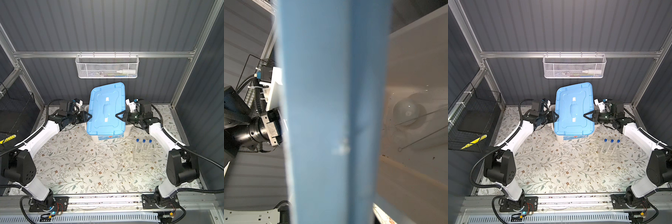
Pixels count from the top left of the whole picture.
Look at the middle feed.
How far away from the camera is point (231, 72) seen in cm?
57.9

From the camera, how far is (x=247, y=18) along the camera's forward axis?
565 mm

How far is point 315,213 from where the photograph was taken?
0.230 ft

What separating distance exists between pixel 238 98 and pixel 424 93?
412 mm

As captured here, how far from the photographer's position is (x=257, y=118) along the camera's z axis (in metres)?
0.274

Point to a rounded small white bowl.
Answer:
(405, 111)

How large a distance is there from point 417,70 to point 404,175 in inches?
8.68

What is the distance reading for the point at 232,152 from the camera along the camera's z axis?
27.7 cm

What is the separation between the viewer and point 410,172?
27.9 cm

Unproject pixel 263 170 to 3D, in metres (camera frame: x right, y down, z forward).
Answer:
(-0.406, 0.308, 0.734)

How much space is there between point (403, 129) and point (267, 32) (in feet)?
2.299

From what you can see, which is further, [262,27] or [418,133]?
[262,27]

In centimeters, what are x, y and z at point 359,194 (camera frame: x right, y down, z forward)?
(1.4, 4.4, 7.1)

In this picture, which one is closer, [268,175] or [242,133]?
[242,133]

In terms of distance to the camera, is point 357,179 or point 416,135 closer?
point 357,179

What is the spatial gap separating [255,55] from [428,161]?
752 millimetres

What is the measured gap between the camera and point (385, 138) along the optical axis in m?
0.357

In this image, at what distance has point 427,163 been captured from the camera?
255 millimetres
